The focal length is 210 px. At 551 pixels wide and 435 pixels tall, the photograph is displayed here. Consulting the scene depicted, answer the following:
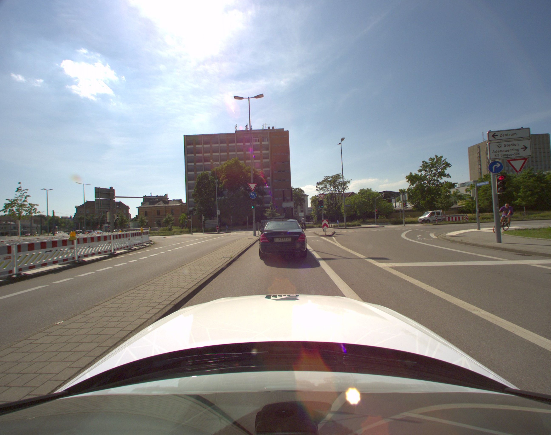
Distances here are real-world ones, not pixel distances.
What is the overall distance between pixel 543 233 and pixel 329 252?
37.7ft

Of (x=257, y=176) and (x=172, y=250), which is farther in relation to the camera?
(x=257, y=176)

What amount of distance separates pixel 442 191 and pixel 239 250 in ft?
174

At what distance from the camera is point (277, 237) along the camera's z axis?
713 cm

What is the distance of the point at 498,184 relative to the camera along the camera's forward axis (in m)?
49.5

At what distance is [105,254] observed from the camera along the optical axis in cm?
1063

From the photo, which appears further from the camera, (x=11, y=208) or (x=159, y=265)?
(x=11, y=208)

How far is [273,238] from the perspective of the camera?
23.5ft

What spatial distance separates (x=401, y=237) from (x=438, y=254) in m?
6.59

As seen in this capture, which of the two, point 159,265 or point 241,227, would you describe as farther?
point 241,227

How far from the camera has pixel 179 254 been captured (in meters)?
9.78

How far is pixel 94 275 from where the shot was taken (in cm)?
647

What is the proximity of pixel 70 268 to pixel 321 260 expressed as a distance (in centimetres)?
975

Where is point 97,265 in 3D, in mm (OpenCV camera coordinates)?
(-7443, 1973, 8416)

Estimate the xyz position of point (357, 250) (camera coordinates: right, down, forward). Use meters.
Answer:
(3.58, 1.54, 9.42)

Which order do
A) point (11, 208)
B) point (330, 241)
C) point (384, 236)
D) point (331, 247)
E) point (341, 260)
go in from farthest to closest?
1. point (11, 208)
2. point (384, 236)
3. point (330, 241)
4. point (331, 247)
5. point (341, 260)

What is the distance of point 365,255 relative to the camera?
26.8ft

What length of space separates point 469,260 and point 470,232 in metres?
10.4

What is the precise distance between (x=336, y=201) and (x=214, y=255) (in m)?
70.2

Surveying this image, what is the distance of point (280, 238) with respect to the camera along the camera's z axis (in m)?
7.03

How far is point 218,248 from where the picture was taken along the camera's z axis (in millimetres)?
10249

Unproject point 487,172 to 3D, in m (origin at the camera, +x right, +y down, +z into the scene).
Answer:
(9.91, -2.07, 9.83)

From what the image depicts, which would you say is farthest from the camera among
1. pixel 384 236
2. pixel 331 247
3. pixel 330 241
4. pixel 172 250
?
pixel 384 236
